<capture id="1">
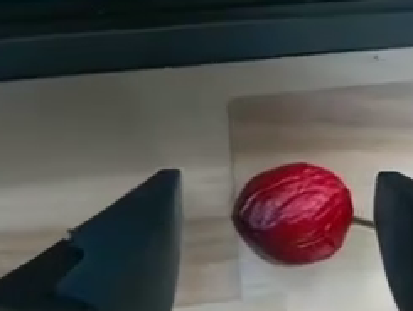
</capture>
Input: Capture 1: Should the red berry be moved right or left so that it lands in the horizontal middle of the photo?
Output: left
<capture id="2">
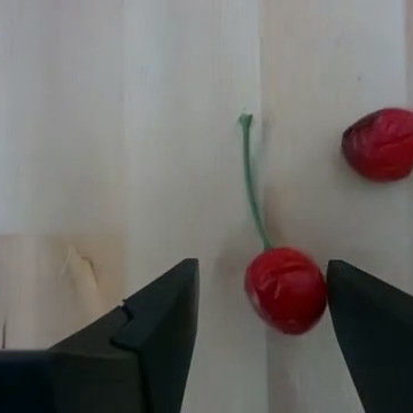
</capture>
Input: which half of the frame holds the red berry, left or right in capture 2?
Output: right
